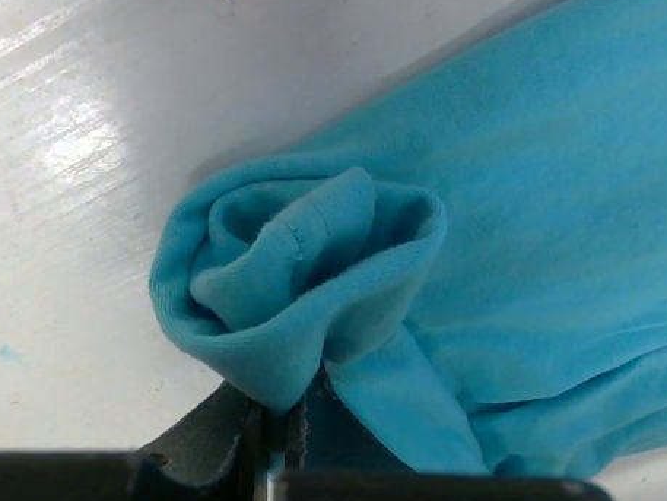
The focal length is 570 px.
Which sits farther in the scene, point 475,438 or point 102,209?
point 475,438

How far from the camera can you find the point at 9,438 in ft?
0.560

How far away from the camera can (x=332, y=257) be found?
11.8 centimetres

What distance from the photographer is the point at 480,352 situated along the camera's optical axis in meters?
0.172

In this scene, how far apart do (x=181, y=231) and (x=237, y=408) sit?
0.138 ft

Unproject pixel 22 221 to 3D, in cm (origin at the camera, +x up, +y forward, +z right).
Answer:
(0.6, 12.2, -6.8)

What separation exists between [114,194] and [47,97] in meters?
0.024

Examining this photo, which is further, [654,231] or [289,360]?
[654,231]

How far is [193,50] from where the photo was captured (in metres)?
0.106

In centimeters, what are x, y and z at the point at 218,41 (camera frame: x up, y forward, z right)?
(3.8, 10.6, -2.1)

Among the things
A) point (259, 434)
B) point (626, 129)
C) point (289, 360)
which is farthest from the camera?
point (626, 129)

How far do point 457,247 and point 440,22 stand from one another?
2.17 inches

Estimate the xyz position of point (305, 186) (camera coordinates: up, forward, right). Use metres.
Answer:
(0.013, 0.122, -0.006)

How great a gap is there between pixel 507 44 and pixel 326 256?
5.4cm

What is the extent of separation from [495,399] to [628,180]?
0.271ft

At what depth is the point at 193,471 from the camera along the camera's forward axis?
6.8 centimetres

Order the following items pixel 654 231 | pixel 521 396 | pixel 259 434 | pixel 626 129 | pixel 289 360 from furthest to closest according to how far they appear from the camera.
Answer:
pixel 521 396, pixel 654 231, pixel 626 129, pixel 289 360, pixel 259 434

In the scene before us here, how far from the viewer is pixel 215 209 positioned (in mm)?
120

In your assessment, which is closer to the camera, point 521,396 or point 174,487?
point 174,487

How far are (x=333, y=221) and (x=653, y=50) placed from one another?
74mm

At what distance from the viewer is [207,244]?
122 mm

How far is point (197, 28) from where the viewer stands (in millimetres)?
103

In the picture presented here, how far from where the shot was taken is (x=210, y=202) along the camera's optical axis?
12.2 cm
